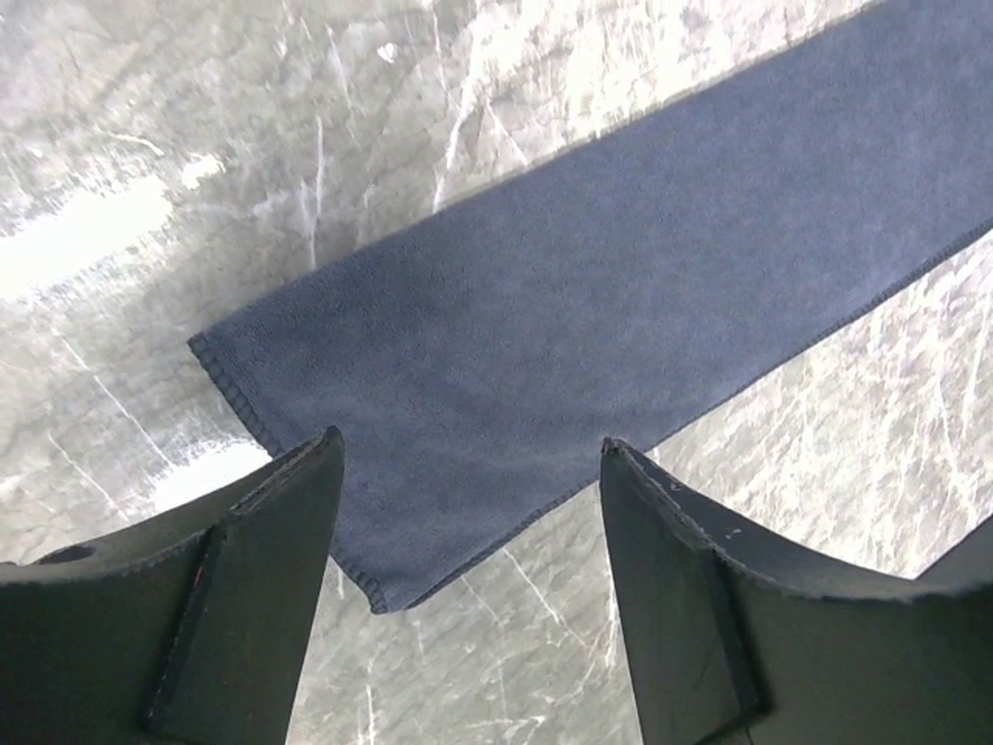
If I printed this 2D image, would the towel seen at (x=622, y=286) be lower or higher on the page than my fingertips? higher
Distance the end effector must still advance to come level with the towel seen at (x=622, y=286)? 12.2 centimetres
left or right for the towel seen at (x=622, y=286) right
